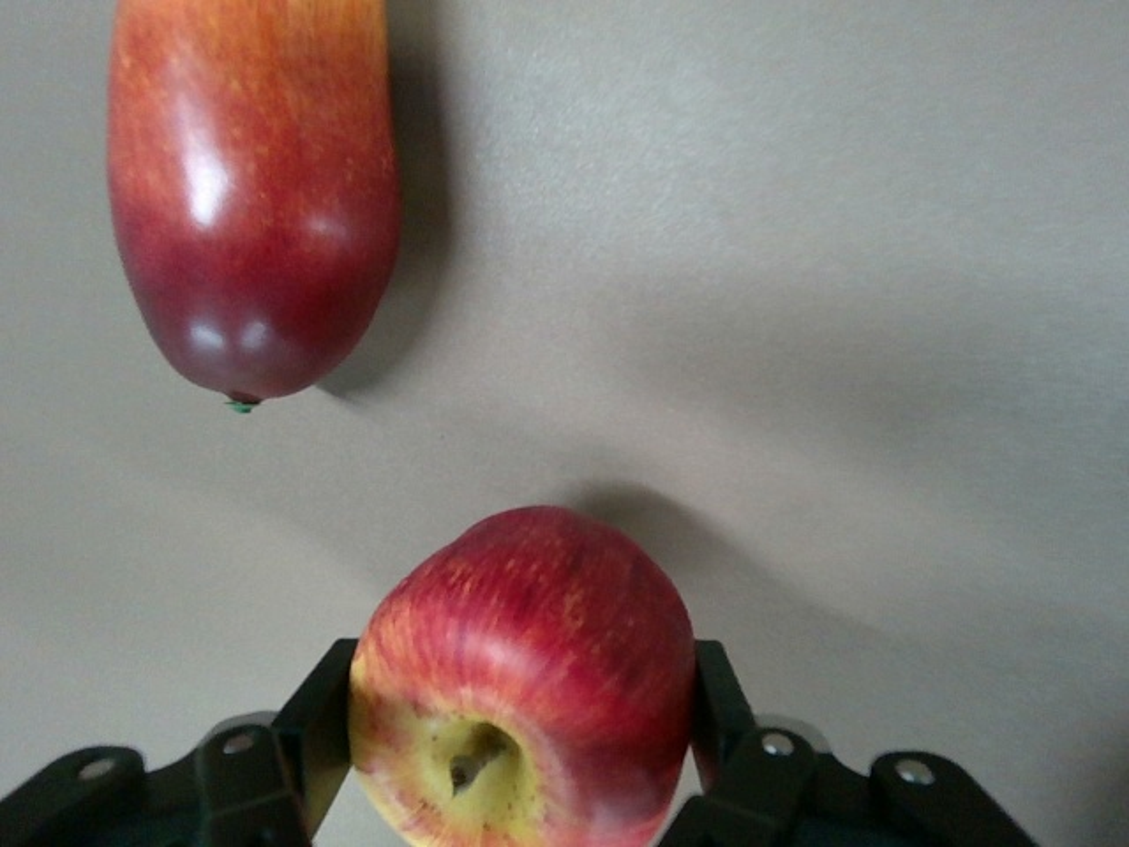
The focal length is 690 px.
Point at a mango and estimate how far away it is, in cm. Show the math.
Position in the image: (247, 196)
Edges: (110, 201), (399, 201)
Apparent size = 399 - 110 = 289 px
True size ≈ 6.1 cm
Depth = focal length * true size / apparent size = 690 * 6.1 / 289 = 14.6 cm
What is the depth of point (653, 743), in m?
0.116
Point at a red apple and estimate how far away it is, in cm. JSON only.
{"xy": [526, 692], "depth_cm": 11.3}
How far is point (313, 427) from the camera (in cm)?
21.5
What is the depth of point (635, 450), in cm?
18.5
